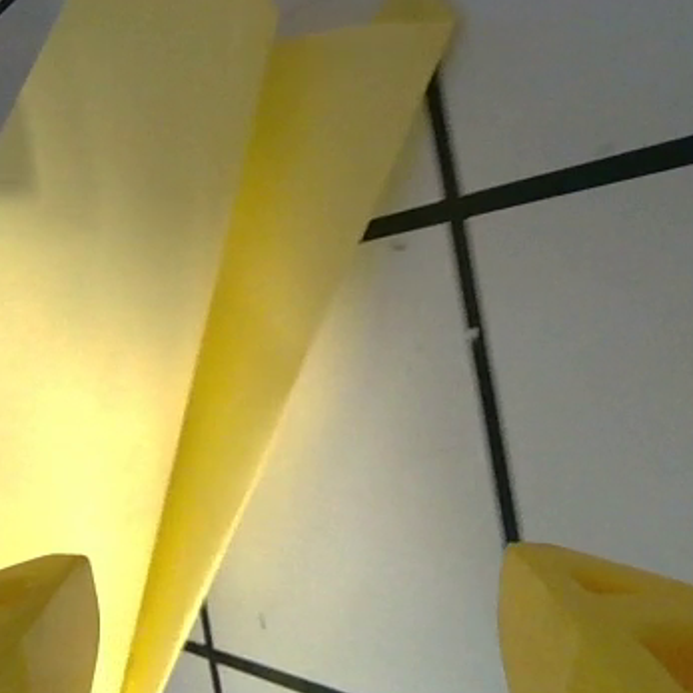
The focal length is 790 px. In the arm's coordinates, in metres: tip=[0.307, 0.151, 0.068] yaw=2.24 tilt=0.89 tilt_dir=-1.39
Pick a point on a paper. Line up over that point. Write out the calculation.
Paper: at (118, 316)
Where the gripper would land: (545, 481)
Offset right in the picture ≈ -0.052 m
Offset up in the picture ≈ 0.028 m
Picture right, in the arm's axes = (cos(yaw), sin(yaw)) = (cos(2.24), sin(2.24)) = (-0.620, 0.784)
Picture up, in the arm's axes = (-sin(yaw), cos(yaw)) = (-0.784, -0.620)
Move = offset right × picture right + offset up × picture up = -0.052 × (-0.620, 0.784) + 0.028 × (-0.784, -0.620) = (0.010, -0.058) m
New position = tip + move = (0.307, 0.151) + (0.010, -0.058) = (0.317, 0.093) m
Distance to move = √(0.010² + (-0.058)²) = 0.059 m
Lined up before moving (within 0.02 m)? 0.059 ≥ 0.02, so no
